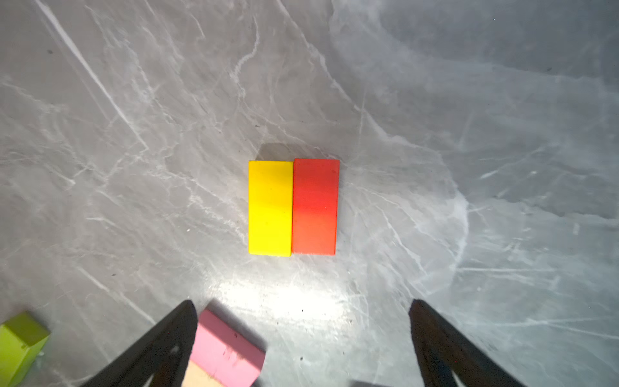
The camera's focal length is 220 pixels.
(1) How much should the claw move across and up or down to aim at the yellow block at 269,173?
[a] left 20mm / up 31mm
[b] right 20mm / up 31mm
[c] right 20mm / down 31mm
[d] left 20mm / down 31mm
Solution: [a]
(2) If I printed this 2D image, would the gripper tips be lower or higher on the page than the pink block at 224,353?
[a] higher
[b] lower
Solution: [a]
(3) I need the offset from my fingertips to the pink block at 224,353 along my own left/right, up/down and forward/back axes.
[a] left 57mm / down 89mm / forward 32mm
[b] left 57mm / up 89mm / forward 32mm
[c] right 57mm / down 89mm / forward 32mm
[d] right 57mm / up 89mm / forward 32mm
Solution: [a]
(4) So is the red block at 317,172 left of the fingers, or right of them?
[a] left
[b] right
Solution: [b]
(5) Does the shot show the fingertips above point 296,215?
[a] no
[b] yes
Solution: [a]
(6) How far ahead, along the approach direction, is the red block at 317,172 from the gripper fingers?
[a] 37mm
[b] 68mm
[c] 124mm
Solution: [b]
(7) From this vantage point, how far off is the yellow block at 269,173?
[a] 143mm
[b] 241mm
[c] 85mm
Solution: [a]
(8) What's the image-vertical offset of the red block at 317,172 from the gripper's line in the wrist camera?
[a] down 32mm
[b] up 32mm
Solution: [b]
